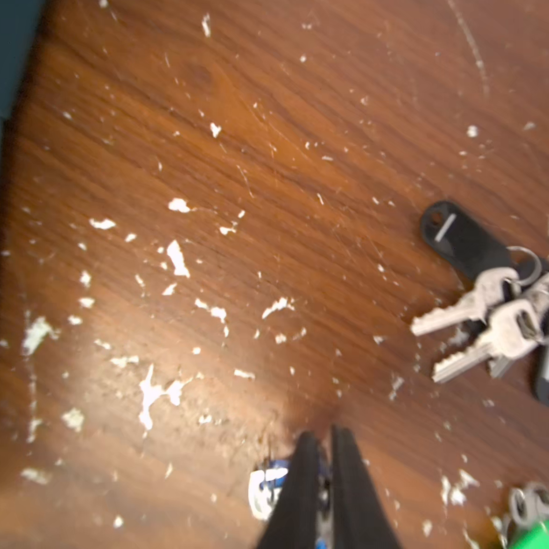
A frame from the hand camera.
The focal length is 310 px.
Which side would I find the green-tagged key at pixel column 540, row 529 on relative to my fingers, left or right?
right
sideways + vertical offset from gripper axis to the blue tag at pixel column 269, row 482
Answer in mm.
left by 17 mm and down by 58 mm
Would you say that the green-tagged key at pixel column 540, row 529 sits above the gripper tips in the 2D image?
no
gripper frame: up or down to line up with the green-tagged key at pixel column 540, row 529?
down
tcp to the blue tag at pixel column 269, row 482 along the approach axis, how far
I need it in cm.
approx. 2.5 cm
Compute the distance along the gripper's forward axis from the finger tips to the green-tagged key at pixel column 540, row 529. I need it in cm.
approx. 1.9 cm
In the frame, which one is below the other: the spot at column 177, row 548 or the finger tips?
the spot at column 177, row 548
